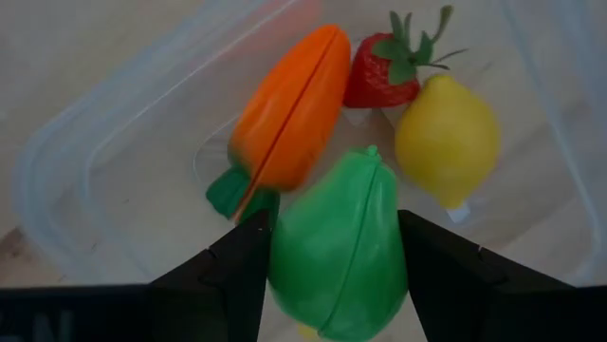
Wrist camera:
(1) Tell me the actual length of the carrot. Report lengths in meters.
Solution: 0.086 m.
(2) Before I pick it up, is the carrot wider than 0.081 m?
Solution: No.
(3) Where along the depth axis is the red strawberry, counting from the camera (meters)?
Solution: 0.125 m.
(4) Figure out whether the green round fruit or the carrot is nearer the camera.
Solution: The green round fruit.
